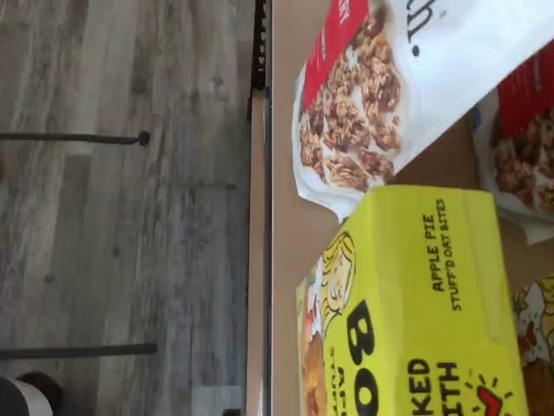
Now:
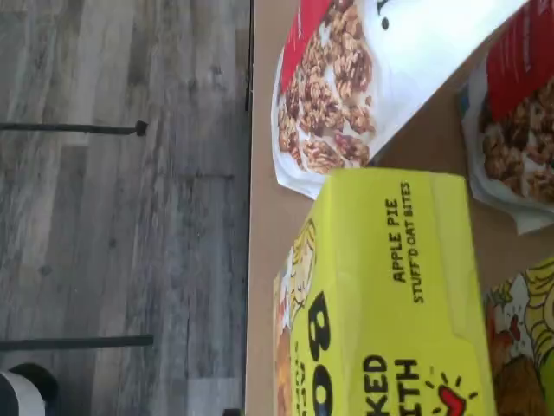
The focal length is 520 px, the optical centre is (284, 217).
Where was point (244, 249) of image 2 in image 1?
[247, 257]
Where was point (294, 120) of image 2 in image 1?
[318, 136]
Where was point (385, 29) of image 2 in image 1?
[416, 55]
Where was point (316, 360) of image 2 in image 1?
[358, 364]
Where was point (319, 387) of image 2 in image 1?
[363, 389]
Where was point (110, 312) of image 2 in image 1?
[114, 320]
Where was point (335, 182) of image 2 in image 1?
[375, 198]
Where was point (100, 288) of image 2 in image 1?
[104, 296]
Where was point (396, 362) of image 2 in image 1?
[437, 365]
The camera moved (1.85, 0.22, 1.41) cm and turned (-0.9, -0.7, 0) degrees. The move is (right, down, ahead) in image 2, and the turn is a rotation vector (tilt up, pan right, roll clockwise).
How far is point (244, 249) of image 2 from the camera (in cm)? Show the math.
Same point in image 1: (247, 257)
Lens distortion: small
Corrected for the turn = (247, 257) rotated by (0.9, 0.7, 0) degrees = (253, 249)
Shift in x = 253 - 244 = 9 px, too small to triangulate
Depth ≈ 107.4 cm
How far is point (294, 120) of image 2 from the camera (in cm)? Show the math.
Same point in image 1: (318, 136)
Lens distortion: small
Corrected for the turn = (318, 136) rotated by (0.9, 0.7, 0) degrees = (324, 128)
Shift in x = 324 - 294 = 30 px
Pixels from centre = 324 - 284 = 40 px
Depth = (focal length * move right - pixels from centre * move ahead) / shift = (520 * 1.85 - 40 * 1.41) / 30 = (962 - 56.4) / 30 = 905.6 / 30 = 30.2 cm
